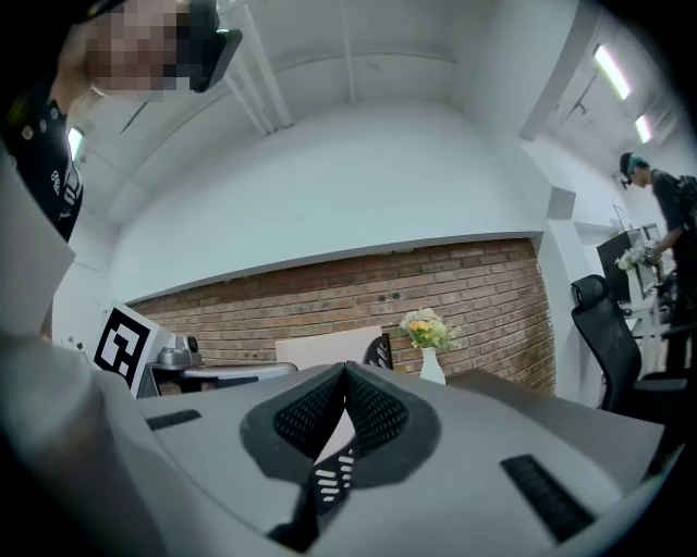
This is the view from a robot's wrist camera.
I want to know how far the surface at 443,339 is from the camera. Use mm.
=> 534 mm.
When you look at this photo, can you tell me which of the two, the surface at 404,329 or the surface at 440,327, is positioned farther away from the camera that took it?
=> The surface at 404,329.
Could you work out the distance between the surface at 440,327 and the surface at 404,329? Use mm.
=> 163 mm.
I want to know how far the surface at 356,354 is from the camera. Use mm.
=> 296 mm.
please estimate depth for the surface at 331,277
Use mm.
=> 843 mm.
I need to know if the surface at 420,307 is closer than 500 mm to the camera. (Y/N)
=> N.
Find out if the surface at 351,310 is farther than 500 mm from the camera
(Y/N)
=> Y.
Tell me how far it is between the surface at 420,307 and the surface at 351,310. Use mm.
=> 341 mm.
